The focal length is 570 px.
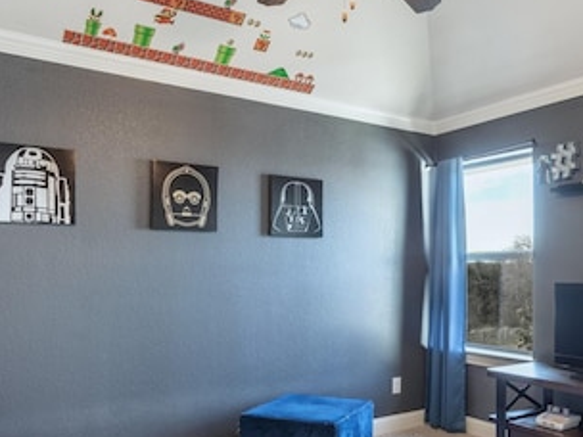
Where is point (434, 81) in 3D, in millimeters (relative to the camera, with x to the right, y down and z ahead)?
(1088, -1023, 4273)

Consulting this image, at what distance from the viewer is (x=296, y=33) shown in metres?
3.66

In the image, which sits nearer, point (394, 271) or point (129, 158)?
point (129, 158)

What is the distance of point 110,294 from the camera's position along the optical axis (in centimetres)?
342

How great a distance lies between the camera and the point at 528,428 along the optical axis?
310cm

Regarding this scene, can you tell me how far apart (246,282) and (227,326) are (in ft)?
1.01

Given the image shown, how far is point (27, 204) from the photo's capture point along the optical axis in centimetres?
325

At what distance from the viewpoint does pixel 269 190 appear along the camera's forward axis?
3.91 metres

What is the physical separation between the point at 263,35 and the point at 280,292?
1634 millimetres

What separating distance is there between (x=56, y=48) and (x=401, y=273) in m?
2.71

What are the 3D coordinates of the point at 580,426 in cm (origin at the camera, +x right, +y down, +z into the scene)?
(167, 121, 304)

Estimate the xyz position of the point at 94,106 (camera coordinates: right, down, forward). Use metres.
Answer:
(-1.06, -0.61, 3.45)

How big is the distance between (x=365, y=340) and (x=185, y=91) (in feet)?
6.96

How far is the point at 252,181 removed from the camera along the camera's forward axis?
3.87m

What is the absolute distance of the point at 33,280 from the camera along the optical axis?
3.25 metres

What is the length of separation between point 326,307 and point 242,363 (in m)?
0.72

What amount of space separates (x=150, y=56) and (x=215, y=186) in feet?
2.71

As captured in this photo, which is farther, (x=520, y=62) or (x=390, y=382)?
(x=390, y=382)

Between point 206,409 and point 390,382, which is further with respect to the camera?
point 390,382

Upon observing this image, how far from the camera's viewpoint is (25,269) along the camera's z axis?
10.6 ft

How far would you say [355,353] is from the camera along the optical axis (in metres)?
4.17
